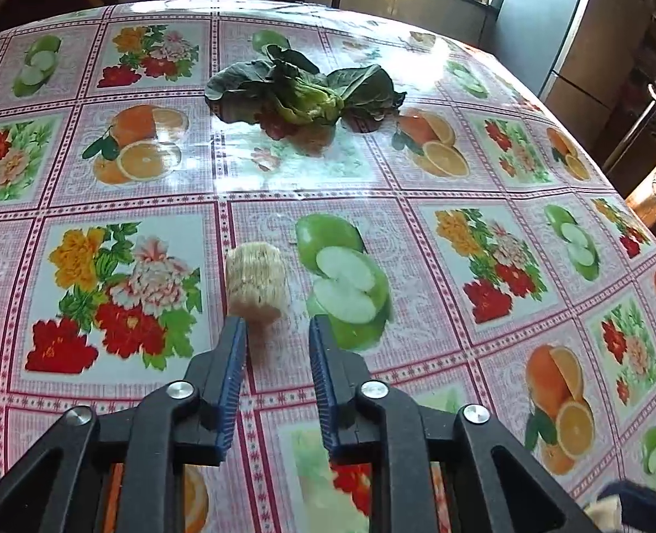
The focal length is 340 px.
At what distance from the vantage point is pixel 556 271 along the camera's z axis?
0.245m

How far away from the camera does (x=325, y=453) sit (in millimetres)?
135

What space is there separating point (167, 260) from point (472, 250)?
20.1 centimetres

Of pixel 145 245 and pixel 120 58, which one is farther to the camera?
pixel 120 58

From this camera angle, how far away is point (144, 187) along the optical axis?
0.191m

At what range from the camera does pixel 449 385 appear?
16.9cm

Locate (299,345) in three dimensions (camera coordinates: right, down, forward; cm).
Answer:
(-1.3, 3.8, 16.3)

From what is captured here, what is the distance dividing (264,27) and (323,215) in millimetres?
253

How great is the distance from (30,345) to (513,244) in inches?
12.96

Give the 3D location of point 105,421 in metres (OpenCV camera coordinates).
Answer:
(-0.054, 0.041, 0.066)

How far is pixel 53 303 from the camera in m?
0.135

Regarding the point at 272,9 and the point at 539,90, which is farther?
the point at 539,90

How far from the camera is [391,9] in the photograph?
121.9 centimetres

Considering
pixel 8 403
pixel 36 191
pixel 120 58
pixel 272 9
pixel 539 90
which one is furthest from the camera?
pixel 539 90

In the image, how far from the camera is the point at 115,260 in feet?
0.524

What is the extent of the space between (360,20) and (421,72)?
12.0cm

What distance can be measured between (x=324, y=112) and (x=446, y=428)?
240 mm

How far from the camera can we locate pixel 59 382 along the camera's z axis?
116 millimetres

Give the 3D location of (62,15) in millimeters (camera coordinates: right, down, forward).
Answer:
(-296, -288, 218)

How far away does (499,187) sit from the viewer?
290 mm

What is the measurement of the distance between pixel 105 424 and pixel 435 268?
0.195 meters

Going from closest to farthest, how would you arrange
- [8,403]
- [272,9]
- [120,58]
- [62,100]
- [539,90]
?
[8,403] < [62,100] < [120,58] < [272,9] < [539,90]

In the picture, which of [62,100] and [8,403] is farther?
[62,100]
